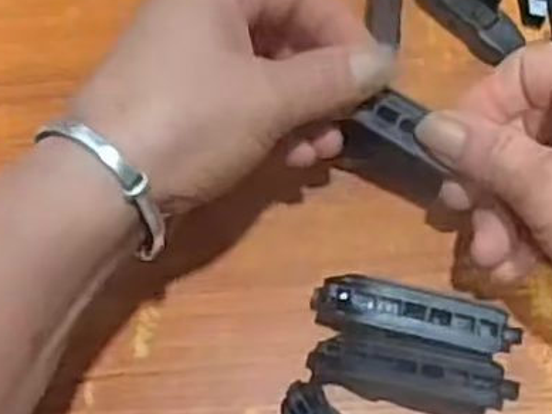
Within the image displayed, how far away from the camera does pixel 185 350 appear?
0.366 meters

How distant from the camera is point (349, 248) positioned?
38.1 cm

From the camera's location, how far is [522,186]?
1.021ft

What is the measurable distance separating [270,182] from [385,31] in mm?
83

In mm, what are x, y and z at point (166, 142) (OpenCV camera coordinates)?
(-33, -19, 282)

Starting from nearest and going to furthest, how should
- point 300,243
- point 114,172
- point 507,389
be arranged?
point 114,172 < point 507,389 < point 300,243

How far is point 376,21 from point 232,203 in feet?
0.334

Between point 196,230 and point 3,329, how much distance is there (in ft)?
0.407

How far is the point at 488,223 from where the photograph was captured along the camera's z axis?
1.111 ft

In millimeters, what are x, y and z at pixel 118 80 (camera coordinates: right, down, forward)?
(-48, -38, 285)

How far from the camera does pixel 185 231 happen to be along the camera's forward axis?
378mm

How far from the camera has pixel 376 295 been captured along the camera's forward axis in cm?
35.0

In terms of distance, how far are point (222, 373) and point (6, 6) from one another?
19.7cm

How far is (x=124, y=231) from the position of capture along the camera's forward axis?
10.94 inches

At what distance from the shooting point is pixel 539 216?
30.6 cm

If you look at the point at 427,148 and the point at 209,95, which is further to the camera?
the point at 427,148

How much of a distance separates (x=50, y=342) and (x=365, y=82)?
141 mm

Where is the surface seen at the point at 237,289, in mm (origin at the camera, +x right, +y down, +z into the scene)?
(-15, 33, 374)

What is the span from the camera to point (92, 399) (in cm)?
36.0

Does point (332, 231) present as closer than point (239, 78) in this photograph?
No

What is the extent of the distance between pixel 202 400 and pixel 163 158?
0.118 m

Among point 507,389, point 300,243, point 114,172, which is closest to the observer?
point 114,172

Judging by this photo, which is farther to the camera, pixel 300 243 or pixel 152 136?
pixel 300 243
